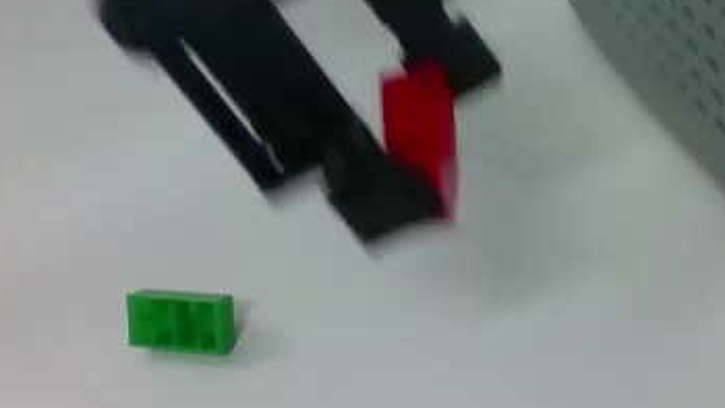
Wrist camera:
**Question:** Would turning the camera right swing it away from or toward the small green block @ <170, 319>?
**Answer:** away from

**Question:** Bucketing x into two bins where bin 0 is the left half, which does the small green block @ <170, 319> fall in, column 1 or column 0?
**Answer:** column 0

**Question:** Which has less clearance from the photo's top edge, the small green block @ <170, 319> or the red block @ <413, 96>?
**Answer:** the red block

